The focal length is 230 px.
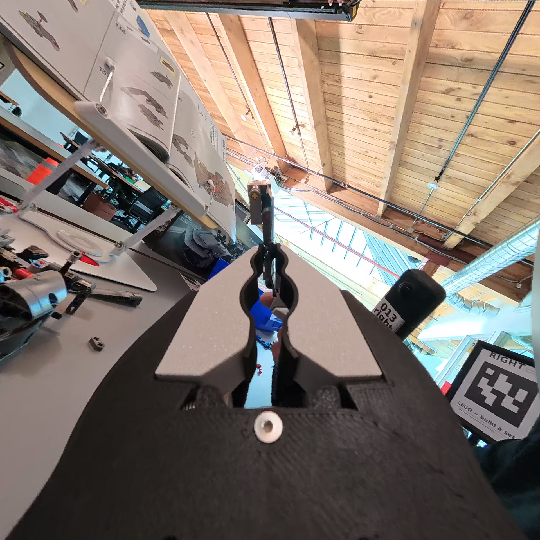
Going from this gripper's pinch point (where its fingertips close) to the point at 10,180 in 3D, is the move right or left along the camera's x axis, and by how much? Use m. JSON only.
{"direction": "left", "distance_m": 0.475}

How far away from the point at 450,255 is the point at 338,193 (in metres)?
2.353

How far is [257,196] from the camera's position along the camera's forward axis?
0.416 feet

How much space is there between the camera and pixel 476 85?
2.069 m

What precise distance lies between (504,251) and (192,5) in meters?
4.584

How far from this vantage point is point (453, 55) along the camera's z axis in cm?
199.4

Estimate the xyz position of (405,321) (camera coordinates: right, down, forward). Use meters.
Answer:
(0.144, 0.054, 0.239)

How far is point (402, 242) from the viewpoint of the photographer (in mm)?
4194

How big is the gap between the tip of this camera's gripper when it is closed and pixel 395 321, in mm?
183

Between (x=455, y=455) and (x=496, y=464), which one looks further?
(x=496, y=464)

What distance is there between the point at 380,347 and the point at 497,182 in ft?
11.585

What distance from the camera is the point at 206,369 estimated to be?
6.4 cm

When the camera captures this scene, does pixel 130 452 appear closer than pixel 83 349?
Yes

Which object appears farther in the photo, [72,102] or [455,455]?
[72,102]

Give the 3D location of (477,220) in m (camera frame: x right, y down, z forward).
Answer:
(2.714, -0.642, 2.964)

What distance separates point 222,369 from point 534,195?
3.957 metres

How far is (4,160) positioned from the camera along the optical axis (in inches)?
123.54

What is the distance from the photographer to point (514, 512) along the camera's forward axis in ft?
0.675

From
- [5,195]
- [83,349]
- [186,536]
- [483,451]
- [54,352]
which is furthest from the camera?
[5,195]

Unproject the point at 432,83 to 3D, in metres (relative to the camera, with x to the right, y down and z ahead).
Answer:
(1.625, -1.864, 2.266)

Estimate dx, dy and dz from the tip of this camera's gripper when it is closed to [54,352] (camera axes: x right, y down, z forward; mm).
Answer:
(-160, 77, 17)

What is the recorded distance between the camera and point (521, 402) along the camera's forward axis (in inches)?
27.66

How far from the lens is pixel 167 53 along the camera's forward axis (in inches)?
15.65

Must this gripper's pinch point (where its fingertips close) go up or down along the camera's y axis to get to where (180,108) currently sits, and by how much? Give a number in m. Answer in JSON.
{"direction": "up", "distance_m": 0.264}

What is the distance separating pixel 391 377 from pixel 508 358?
110.1 centimetres

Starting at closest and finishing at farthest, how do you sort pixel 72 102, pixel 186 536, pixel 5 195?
pixel 186 536 < pixel 72 102 < pixel 5 195

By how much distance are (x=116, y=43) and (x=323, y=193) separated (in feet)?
16.424
